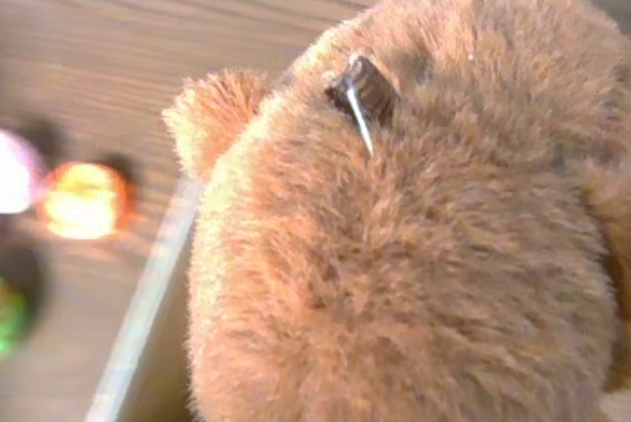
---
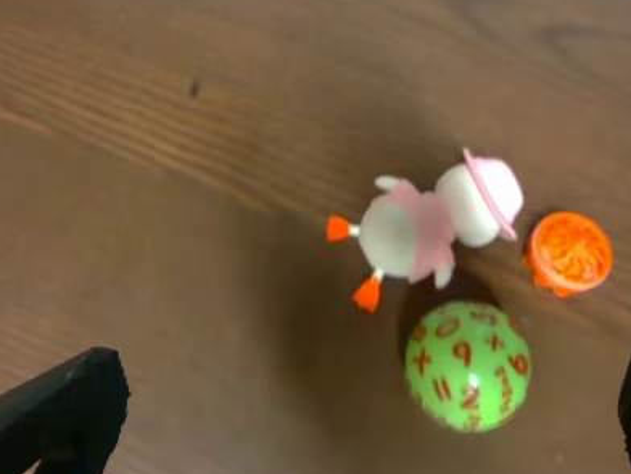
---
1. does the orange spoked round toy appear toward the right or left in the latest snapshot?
right
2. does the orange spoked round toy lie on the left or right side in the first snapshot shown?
left
